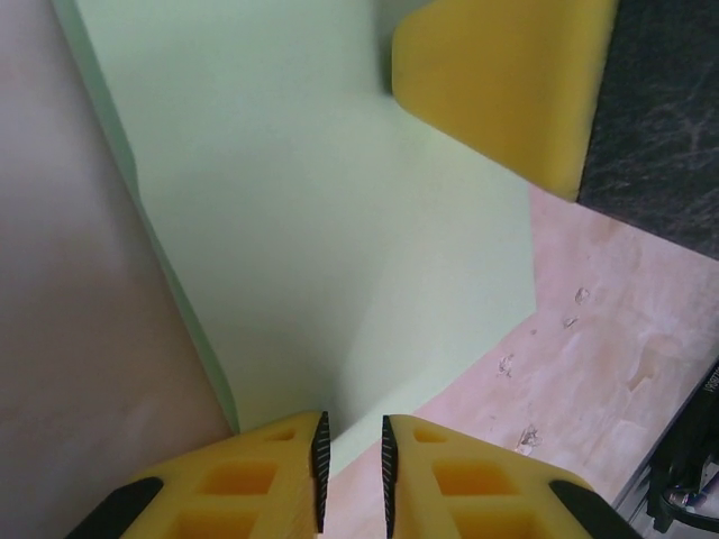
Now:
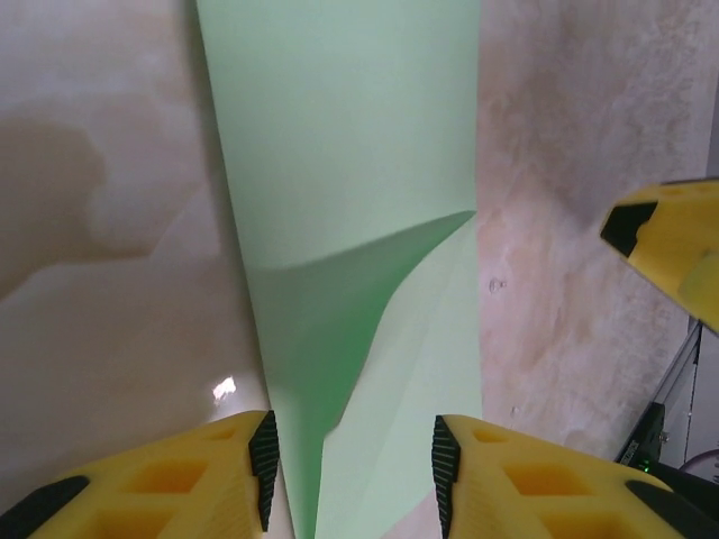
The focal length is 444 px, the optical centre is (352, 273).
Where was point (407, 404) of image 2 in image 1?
[423, 255]
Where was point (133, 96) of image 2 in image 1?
out of view
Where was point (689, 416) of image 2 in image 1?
out of view
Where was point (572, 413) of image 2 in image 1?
[655, 313]
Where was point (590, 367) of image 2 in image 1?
[680, 257]
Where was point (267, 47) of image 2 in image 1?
out of view
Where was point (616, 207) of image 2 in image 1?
moved
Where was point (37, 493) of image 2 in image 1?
on the gripper
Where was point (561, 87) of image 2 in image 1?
out of view
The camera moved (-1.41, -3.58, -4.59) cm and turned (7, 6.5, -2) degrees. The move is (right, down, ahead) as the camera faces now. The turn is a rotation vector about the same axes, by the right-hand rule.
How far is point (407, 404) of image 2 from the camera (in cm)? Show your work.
In image 1: (423, 255)
Lens distortion: small
Corrected for the turn = (423, 255) rotated by (-7, -6.5, 2) degrees = (372, 311)
Shift in y = 311 - 404 = -93 px
Pixels from centre = 311 - 273 = 38 px
Depth = (focal length * move down - pixels from centre * move ahead) / shift = (444 * (-3.58) - 38 * (-4.59)) / (-93) = (-1589.52 - (-174.42)) / (-93) = -1415.1 / (-93) = 15.2 cm
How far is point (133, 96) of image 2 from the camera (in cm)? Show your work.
In image 1: out of view, so can't triangulate
Estimated depth ≈ 7.9 cm
